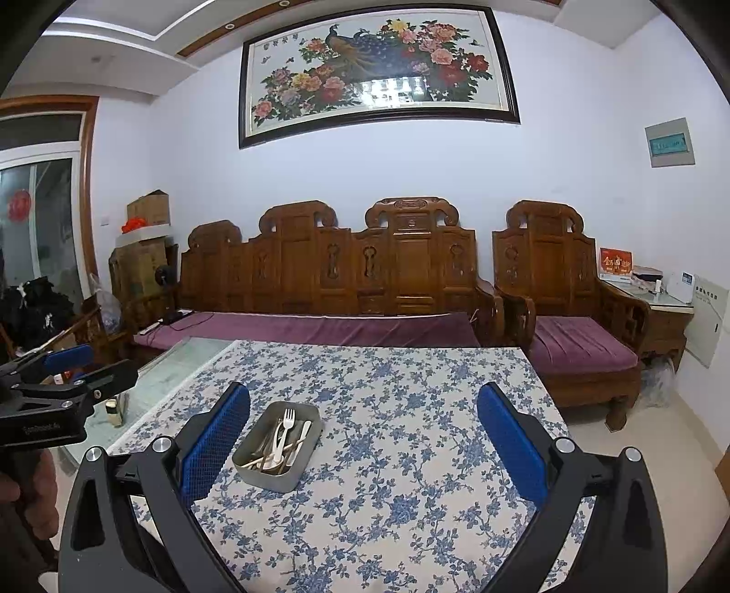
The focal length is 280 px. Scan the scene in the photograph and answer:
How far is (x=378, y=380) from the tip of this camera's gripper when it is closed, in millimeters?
653

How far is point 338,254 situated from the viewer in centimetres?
161.0

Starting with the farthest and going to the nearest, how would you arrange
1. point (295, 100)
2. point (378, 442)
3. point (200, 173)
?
point (200, 173) > point (295, 100) > point (378, 442)

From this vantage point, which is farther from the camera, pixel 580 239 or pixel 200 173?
pixel 200 173

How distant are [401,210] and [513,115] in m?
0.935

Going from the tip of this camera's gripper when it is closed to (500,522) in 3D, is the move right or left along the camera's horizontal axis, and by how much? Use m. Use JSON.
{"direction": "right", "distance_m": 0.215}

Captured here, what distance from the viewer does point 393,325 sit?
4.563 feet

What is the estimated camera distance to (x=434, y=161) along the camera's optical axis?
4.577ft

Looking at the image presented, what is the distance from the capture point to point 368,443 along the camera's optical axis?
1.740 feet

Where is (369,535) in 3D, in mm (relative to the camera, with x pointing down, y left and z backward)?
(348, -9, -325)

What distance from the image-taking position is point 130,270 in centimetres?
158.7

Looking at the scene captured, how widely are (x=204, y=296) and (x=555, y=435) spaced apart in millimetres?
2155

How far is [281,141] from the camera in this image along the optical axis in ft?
5.023

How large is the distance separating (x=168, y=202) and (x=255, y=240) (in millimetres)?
1053

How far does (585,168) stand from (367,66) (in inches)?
58.28

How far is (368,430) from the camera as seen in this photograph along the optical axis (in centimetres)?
57.0

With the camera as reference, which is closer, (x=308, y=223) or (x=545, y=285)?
(x=545, y=285)

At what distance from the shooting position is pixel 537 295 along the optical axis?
137.4cm

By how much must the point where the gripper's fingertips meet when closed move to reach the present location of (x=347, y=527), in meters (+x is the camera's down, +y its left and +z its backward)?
(0.307, 0.025, -0.213)

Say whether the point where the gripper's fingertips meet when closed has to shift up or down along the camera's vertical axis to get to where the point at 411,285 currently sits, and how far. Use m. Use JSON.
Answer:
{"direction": "up", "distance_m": 0.160}

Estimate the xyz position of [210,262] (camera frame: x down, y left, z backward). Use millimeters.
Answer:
(-328, 1116, -1823)

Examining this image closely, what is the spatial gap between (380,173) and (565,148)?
3.857ft

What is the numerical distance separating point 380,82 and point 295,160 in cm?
73.2

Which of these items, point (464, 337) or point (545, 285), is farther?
point (545, 285)

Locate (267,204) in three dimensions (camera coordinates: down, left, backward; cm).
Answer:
(-67.6, 62.6, -168.1)

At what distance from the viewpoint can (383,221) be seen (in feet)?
5.088

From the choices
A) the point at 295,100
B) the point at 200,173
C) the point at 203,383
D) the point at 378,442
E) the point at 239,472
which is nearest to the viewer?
the point at 239,472
